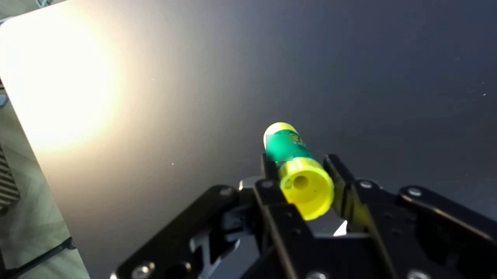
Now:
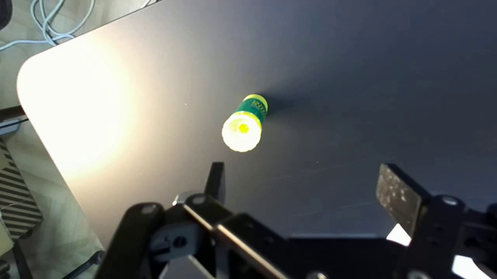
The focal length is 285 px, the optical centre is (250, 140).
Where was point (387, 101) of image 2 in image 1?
[343, 95]
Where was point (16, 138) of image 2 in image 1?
[3, 112]
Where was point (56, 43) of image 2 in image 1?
hidden
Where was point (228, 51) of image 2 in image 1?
[197, 32]
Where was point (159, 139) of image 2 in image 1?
[126, 112]
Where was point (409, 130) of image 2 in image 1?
[363, 125]
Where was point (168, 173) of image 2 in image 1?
[132, 147]
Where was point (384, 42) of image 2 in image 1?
[343, 38]
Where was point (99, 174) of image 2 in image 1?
[65, 142]
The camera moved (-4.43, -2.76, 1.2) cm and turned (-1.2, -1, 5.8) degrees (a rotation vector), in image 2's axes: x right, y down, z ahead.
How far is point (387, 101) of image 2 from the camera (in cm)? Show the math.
Match in image 1: (343, 95)
Lens distortion: small
Without the rotation = (343, 95) rotated by (1.2, 1, -5.8) degrees = (344, 79)
Parallax in x = 344 - 387 = -43 px
Pixels from centre = 344 - 250 = 94 px
Depth = (focal length * move right - pixels from centre * move ahead) / parallax = (285 * (-4.43) - 94 * 1.2) / (-43) = (-1262.55 - 112.8) / (-43) = -1375.35 / (-43) = 32.0 cm
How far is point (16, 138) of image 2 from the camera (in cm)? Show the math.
Match in image 1: (3, 112)
Lens distortion: small
Without the rotation = (3, 112) rotated by (1.2, 1, -5.8) degrees = (9, 131)
Parallax in x = 9 - 16 = -7 px, too small to triangulate
Estimated depth: about 128.2 cm
